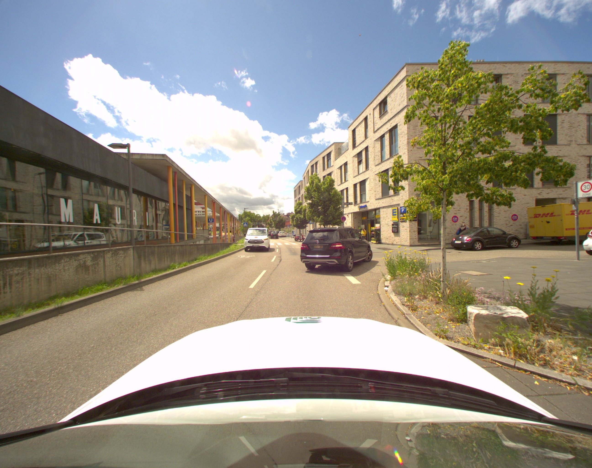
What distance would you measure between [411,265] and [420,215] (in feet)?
48.8

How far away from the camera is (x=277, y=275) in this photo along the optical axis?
8117mm

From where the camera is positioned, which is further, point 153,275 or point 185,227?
point 185,227

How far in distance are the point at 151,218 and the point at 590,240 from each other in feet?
77.8

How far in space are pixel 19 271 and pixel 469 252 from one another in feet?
59.3

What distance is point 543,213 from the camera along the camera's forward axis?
49.8 feet

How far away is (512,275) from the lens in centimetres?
637

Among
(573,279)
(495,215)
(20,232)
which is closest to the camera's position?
(573,279)

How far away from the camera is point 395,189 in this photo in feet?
13.6

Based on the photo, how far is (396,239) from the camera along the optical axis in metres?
19.6

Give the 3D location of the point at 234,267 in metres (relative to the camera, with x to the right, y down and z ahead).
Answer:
(-2.89, 1.52, 9.78)

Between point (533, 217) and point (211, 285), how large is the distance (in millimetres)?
21548

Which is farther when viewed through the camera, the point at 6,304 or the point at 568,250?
the point at 568,250

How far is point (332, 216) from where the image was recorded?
1809 cm

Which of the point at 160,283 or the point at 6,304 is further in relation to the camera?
the point at 160,283

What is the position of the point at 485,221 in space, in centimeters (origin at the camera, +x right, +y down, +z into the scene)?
(1509, -91, 1800)

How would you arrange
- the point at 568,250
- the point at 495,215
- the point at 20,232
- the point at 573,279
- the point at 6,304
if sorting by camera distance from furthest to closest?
the point at 495,215 > the point at 568,250 > the point at 20,232 > the point at 573,279 > the point at 6,304

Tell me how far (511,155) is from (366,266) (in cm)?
671

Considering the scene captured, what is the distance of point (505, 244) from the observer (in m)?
14.1

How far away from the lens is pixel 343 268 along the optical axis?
8.31 metres

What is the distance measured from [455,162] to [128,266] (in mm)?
9213

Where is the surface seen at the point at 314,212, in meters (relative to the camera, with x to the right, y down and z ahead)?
(1.35, -1.85, 20.67)

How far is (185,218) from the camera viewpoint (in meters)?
20.1
